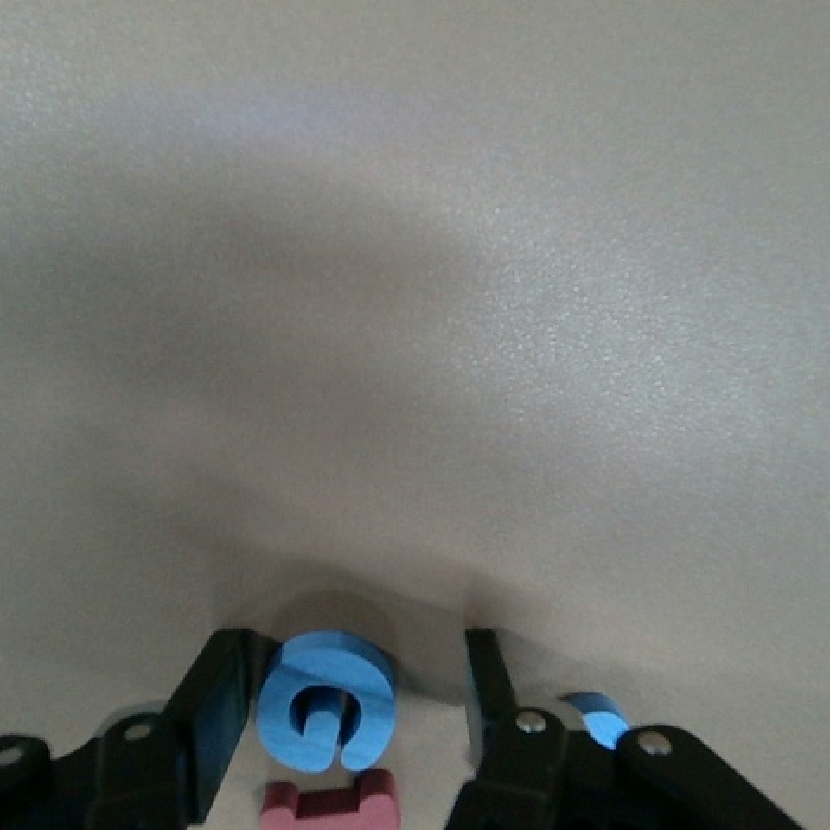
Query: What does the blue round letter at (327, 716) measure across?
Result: Approximately 3.1 centimeters.
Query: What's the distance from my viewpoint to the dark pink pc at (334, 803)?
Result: Approximately 15.7 centimeters.
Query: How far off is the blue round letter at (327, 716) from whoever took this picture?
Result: Approximately 14.9 centimeters.
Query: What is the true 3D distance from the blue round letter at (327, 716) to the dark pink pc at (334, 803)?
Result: Approximately 2.5 centimeters.
